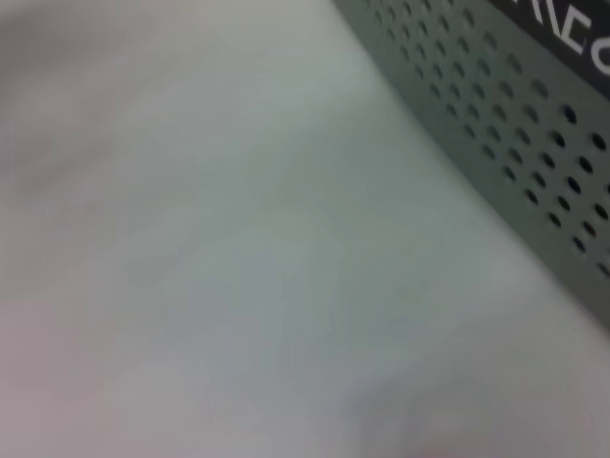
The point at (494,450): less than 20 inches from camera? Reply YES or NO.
YES

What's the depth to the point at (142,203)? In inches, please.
approx. 10.2 inches

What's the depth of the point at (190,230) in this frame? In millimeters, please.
approx. 249 millimeters

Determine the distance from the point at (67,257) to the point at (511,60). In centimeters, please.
approx. 19.0 centimeters

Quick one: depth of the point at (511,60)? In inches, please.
approx. 6.0 inches

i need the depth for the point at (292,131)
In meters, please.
approx. 0.264 meters

